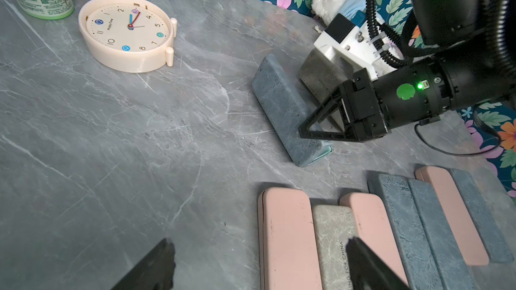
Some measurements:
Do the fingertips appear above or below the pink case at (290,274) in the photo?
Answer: above
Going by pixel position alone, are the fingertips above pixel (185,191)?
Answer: nope
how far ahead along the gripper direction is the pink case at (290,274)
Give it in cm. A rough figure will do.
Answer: 8
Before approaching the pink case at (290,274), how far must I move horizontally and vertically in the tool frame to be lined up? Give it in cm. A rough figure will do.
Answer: right: 3 and down: 16
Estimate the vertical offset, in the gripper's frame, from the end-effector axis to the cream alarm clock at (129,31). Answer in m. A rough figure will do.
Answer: up: 0.07
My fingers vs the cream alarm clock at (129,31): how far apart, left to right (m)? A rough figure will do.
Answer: left: 0.21
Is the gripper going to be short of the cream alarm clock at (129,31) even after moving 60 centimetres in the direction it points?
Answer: nope
